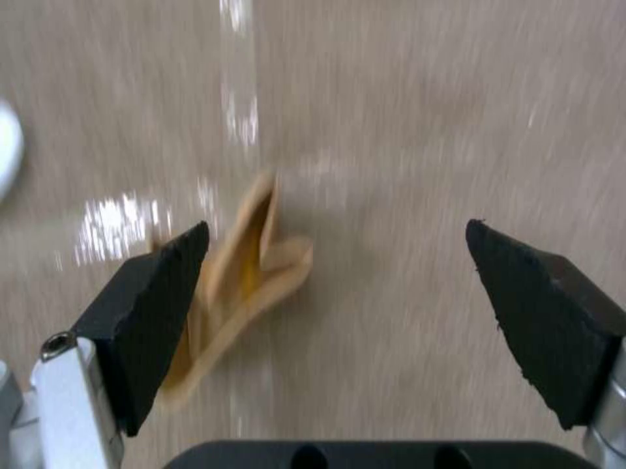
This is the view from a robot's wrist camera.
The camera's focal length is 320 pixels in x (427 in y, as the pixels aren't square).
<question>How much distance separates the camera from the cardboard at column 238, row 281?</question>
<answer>About 26.5 cm from the camera.</answer>
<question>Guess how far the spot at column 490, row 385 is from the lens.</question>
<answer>It's about 26.4 cm away.</answer>
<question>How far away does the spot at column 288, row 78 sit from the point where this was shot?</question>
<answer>The camera is 35.5 cm from the spot at column 288, row 78.</answer>
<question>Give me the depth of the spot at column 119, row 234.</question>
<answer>That's 34.3 cm.</answer>
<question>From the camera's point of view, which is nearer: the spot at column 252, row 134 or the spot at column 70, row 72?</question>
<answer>The spot at column 252, row 134, by the look of it.</answer>
